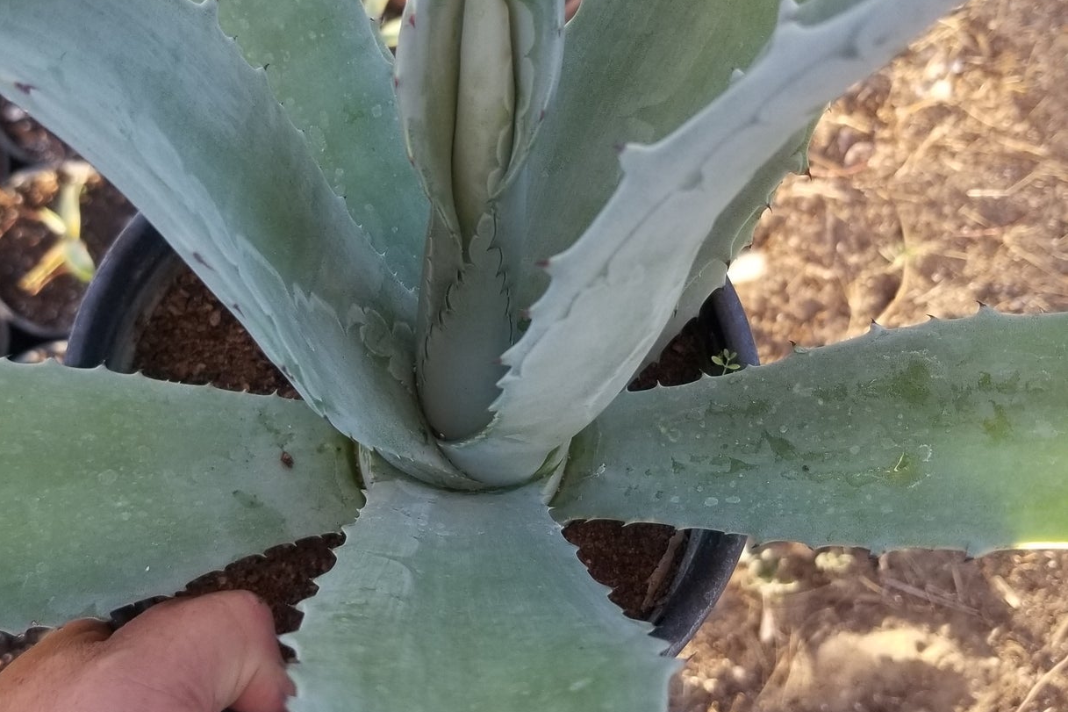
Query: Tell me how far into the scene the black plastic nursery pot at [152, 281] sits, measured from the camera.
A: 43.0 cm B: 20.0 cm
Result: A
